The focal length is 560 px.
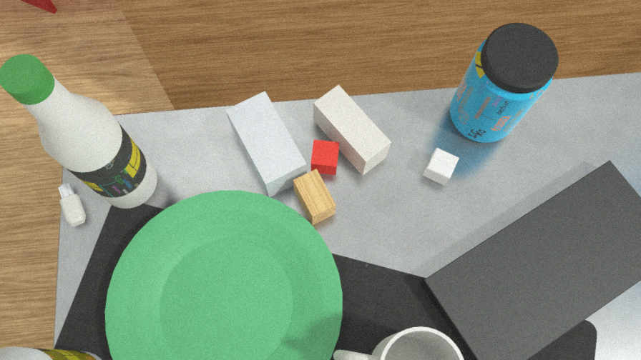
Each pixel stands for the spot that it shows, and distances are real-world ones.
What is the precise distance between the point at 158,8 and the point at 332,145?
1.631 ft

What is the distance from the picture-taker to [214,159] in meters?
0.61

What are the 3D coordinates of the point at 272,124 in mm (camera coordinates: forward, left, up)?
(570, 49, 57)

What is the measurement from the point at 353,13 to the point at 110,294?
2.135 ft

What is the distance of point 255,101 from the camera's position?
578mm

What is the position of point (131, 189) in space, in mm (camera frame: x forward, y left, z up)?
(546, 184, -9)

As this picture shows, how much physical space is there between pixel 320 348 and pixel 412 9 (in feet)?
2.19

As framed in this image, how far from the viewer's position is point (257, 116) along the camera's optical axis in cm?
57.3

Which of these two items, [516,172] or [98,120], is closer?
[98,120]

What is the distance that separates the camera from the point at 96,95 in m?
1.43

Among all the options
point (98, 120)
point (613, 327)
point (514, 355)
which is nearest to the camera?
point (98, 120)

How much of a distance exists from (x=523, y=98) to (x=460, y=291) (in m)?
0.19

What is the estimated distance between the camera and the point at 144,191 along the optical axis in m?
0.57

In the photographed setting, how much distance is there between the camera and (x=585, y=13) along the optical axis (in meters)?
1.05

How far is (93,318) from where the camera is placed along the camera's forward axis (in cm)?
54.9

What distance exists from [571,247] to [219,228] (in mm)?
353

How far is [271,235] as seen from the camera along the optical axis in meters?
0.57

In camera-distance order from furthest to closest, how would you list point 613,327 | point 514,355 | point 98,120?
point 613,327 > point 514,355 > point 98,120

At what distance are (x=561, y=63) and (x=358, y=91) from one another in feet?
1.47

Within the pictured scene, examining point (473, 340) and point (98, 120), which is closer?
point (98, 120)

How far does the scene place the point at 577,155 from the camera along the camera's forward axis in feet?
2.01

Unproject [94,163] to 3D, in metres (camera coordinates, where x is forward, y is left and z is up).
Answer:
(0.466, 0.189, 0.013)
